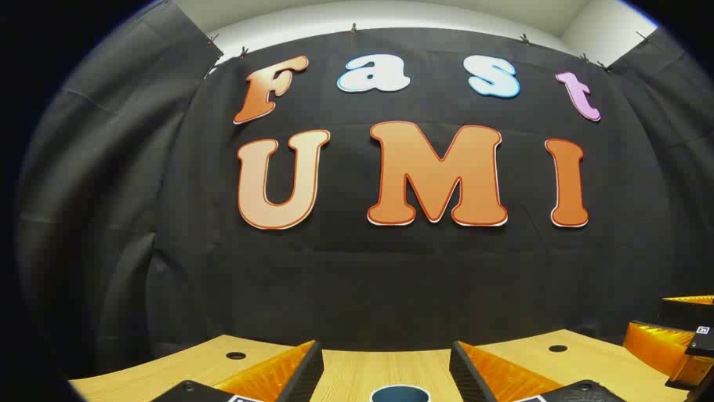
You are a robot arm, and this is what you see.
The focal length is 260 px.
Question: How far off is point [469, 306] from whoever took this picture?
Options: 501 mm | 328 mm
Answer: 501 mm

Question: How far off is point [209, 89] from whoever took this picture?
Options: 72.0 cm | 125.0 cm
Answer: 72.0 cm

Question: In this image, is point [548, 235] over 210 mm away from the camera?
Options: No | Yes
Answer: Yes

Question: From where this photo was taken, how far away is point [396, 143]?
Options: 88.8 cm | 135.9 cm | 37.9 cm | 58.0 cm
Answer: 58.0 cm

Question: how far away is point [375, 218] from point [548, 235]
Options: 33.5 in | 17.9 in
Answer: 17.9 in

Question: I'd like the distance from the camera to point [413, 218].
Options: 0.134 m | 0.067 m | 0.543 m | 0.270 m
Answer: 0.543 m

